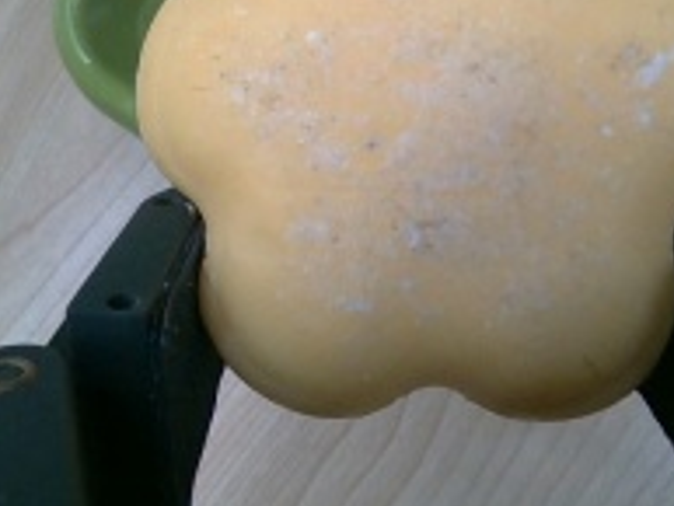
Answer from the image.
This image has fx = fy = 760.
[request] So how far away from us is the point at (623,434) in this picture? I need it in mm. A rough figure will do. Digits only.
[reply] 172
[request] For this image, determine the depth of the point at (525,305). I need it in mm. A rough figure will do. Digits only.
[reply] 77
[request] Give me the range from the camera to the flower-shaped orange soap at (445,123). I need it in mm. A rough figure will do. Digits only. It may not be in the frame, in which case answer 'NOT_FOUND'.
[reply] 72
